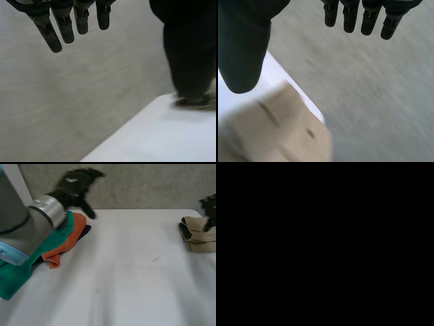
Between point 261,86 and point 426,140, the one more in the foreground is point 261,86.
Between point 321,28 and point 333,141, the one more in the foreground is point 321,28.
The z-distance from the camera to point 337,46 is 21.7 in.
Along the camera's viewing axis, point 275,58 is 22.9 in out.
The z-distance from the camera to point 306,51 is 22.2 in.
